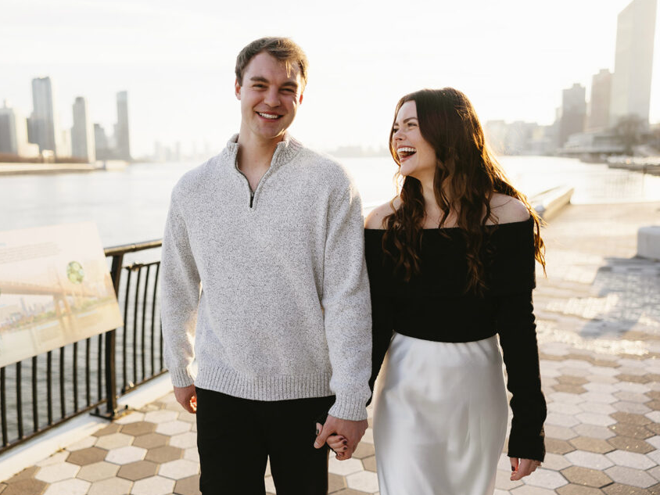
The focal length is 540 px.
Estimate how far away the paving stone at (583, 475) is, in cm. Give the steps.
Edges: (560, 472), (612, 481)
True size ≈ 28.0 cm
Size in the image = √((612 − 560)² + (481 − 472)²) = 53 px
Distance = focal length × true size ÷ size in the image = 540 × 28.0 ÷ 53 = 285.3 cm
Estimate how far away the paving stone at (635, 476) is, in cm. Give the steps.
Edges: (606, 470), (659, 481)
True size ≈ 29.2 cm
Size in the image = √((659 − 606)² + (481 − 470)²) = 54 px
Distance = focal length × true size ÷ size in the image = 540 × 29.2 ÷ 54 = 292.0 cm
